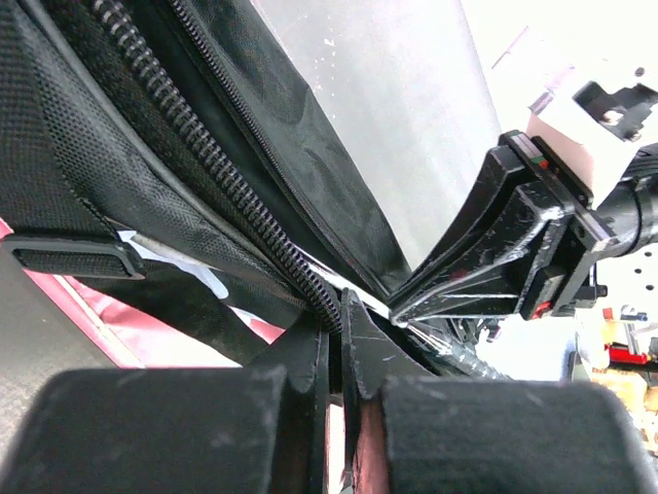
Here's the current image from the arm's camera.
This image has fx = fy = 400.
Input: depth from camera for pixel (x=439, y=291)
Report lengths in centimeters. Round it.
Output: about 24 cm
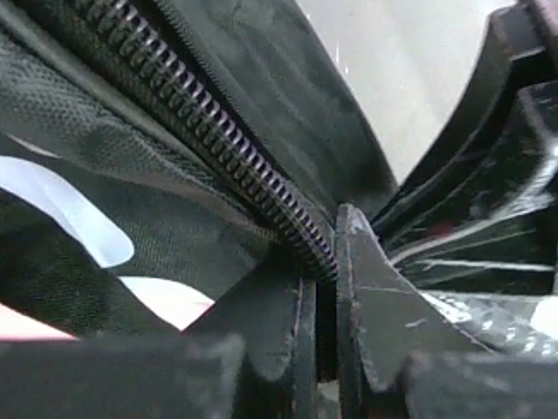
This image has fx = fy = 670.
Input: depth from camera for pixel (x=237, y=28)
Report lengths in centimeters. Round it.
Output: about 28 cm
